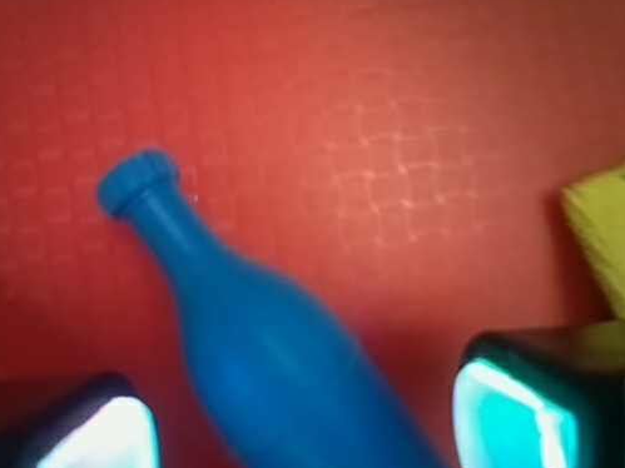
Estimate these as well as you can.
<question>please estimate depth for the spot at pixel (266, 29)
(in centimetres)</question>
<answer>10.3</answer>
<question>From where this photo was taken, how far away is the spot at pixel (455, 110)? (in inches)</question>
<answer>4.1</answer>
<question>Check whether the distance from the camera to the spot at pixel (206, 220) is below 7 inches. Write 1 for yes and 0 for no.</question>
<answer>1</answer>
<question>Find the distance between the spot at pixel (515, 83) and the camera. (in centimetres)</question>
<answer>10.6</answer>
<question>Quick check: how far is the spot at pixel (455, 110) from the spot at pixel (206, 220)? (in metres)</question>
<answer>0.068</answer>
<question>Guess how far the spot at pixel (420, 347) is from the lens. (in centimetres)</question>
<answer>10.0</answer>
